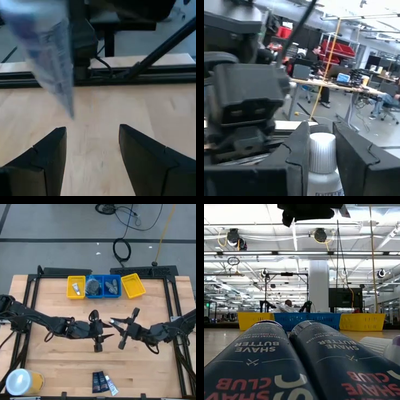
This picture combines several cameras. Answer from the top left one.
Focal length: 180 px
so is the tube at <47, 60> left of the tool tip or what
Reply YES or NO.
YES.
